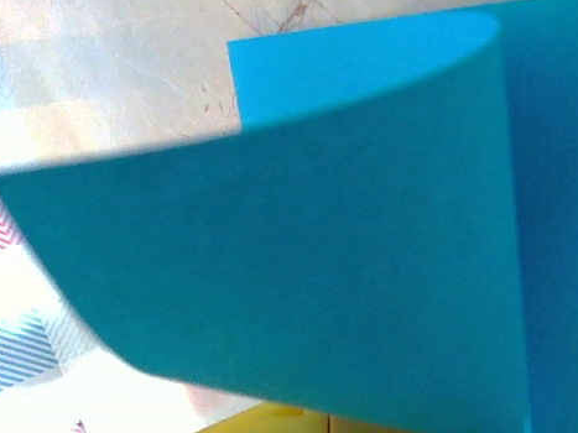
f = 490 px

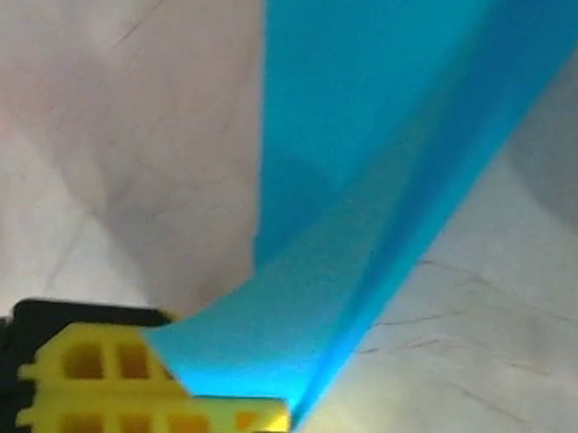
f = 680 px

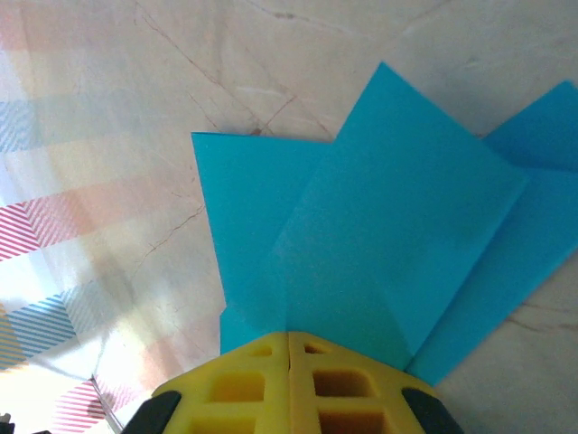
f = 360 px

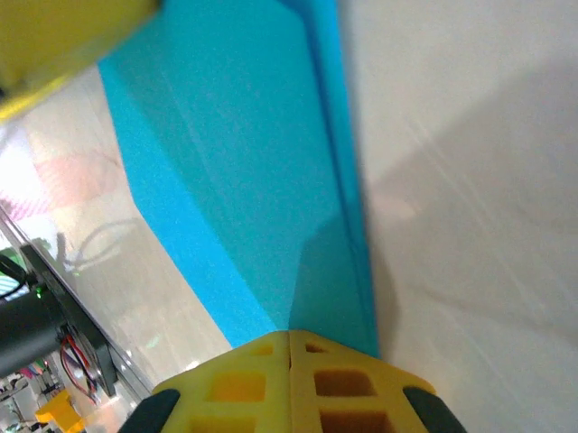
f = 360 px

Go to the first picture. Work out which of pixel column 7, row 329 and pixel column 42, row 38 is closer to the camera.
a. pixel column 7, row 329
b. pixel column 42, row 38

b. pixel column 42, row 38

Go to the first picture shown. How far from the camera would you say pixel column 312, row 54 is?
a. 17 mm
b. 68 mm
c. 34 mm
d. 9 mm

b. 68 mm

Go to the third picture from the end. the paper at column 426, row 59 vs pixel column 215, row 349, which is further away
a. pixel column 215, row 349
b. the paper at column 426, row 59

a. pixel column 215, row 349

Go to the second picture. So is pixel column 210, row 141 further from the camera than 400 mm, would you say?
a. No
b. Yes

a. No

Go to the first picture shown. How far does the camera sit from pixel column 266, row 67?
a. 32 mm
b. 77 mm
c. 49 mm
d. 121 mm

b. 77 mm

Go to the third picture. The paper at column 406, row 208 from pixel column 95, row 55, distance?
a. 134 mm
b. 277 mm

a. 134 mm

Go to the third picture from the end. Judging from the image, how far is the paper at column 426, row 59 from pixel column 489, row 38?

13 mm

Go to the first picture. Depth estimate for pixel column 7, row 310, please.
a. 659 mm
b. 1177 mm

a. 659 mm

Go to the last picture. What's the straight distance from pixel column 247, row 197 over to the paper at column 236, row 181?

5 mm

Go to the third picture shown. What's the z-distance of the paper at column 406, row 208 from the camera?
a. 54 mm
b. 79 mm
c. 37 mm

a. 54 mm

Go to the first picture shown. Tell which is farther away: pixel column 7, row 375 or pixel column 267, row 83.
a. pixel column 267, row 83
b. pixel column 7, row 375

b. pixel column 7, row 375

